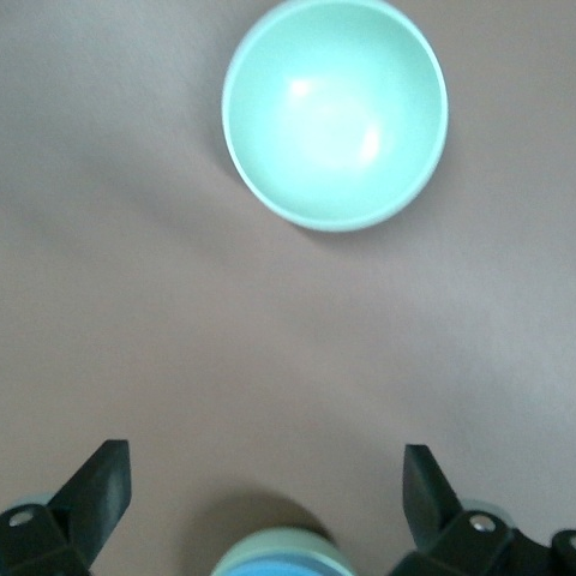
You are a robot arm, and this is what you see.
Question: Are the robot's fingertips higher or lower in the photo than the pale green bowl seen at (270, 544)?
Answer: In the photo, the robot's fingertips appear higher than the pale green bowl seen at (270, 544).

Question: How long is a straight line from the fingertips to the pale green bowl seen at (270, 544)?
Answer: The straight-line distance between the gripper tips and the pale green bowl seen at (270, 544) is 23.9 centimetres.

